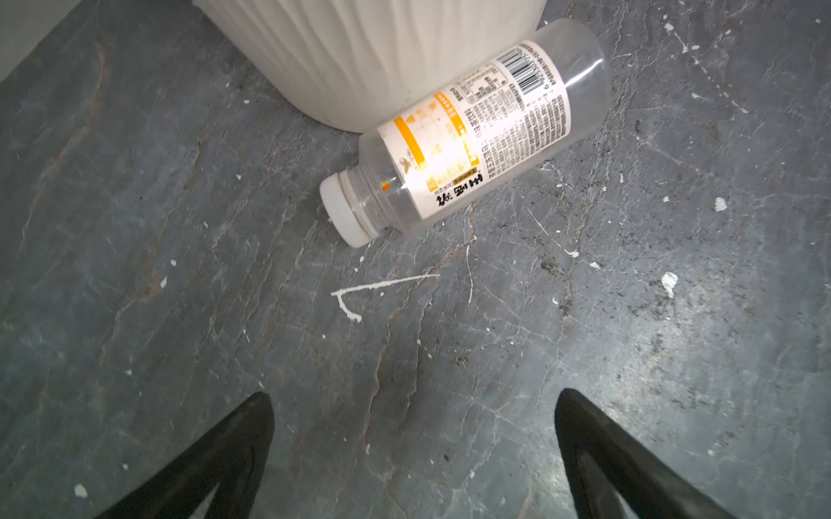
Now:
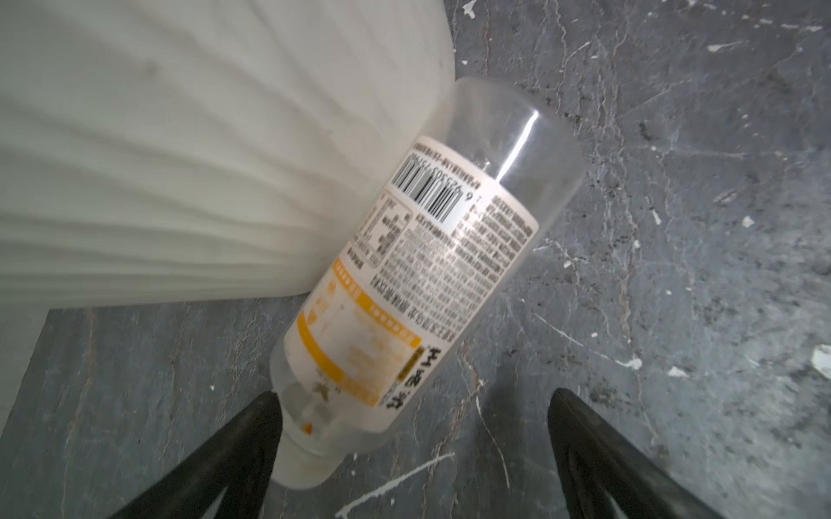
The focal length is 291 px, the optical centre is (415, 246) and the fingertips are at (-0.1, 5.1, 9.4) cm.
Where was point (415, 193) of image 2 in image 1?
[513, 70]
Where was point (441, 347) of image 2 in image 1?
[484, 178]
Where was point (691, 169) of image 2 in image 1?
[651, 159]
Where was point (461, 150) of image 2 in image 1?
[552, 58]
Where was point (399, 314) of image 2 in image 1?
[475, 138]
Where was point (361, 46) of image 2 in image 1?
out of view
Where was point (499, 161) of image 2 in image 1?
[570, 76]
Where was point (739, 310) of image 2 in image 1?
[640, 243]
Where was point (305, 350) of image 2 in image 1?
[401, 136]
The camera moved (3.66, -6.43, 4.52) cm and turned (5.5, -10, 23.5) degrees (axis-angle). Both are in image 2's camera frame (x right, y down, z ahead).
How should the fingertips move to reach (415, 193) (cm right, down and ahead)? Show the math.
Same point in image 1: (513, 70)
Lens distortion: small
Without the rotation = (513, 70) rotated by (-5.5, 10, -23.5) degrees = (489, 64)
Parallax in y = 64 − 193 = -129 px
Pixels from centre = 64 − 246 = -182 px
Depth = (focal length × move down − pixels from centre × move ahead) ÷ parallax = (291 × (-6.43) − (-182) × 4.52) ÷ (-129) = (-1871.13 − (-822.64)) ÷ (-129) = -1048.49 ÷ (-129) = 8.1 cm
Right of the camera = (x − centre x) × depth ÷ focal length = (415 − 415) × 8.1 ÷ 291 = 0.0 cm
Down from the camera = (y − centre y) × depth ÷ focal length = (193 − 246) × 8.1 ÷ 291 = -1.5 cm
From the fingertips = (right, down, depth) − fingertips = (0.0, -1.5, 8.1) − (-0.1, 5.1, 9.4) = (0.1, -6.6, -1.3) cm
Between the fingers? no
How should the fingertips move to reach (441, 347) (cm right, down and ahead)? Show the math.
Same point in image 1: (484, 178)
Lens distortion: small
Without the rotation = (484, 178) rotated by (-5.5, 10, -23.5) degrees = (508, 171)
Parallax in y = 171 − 347 = -176 px
Pixels from centre = 171 − 246 = -75 px
Depth = (focal length × move down − pixels from centre × move ahead) ÷ parallax = (291 × (-6.43) − (-75) × 4.52) ÷ (-176) = (-1871.13 − (-339)) ÷ (-176) = -1532.13 ÷ (-176) = 8.7 cm
Right of the camera ≈ 0.8 cm
Down from the camera ≈ 2.8 cm
From the fingertips = (right, down, depth) − fingertips = (0.8, 2.8, 8.7) − (-0.1, 5.1, 9.4) = (0.9, -2.3, -0.7) cm
Between the fingers? no
